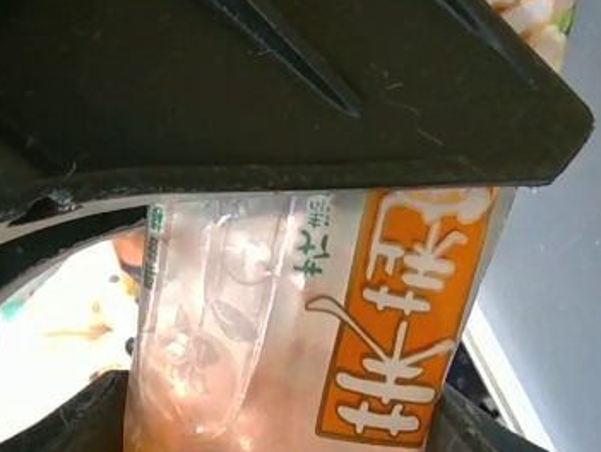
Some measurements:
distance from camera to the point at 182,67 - 0.084 meters
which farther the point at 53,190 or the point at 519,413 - The point at 519,413
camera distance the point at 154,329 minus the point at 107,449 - 0.022 meters
